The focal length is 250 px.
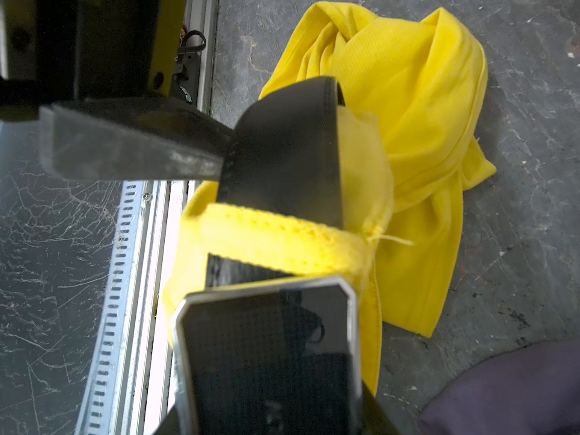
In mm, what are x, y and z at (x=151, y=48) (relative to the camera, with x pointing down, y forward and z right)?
(-68, 105, -59)

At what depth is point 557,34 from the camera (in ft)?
0.971

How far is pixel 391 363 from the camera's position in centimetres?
25.4

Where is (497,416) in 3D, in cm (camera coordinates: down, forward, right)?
(15.4, 21.8, 17.1)

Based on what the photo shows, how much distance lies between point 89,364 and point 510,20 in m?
0.664

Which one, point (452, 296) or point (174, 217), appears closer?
point (452, 296)

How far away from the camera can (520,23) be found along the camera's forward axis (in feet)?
1.010

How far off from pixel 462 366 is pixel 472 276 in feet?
0.259

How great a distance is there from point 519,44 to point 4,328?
31.16 inches

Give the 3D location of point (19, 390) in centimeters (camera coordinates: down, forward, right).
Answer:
(22.9, 34.0, -38.5)

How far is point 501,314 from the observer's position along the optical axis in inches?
9.63

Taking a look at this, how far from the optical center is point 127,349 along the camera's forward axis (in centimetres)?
31.8

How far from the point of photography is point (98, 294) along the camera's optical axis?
347mm

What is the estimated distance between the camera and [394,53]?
25.4 cm

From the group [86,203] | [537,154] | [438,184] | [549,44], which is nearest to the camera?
[438,184]

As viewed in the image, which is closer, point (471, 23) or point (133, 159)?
point (133, 159)

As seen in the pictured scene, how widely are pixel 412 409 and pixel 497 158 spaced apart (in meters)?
0.298

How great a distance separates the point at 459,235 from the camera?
25.2 cm

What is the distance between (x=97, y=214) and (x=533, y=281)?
0.548m

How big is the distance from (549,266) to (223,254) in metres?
0.318

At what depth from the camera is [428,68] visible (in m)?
0.250

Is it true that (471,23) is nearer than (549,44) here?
No

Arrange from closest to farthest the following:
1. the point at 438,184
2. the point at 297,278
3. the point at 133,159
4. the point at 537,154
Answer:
the point at 297,278 → the point at 133,159 → the point at 438,184 → the point at 537,154
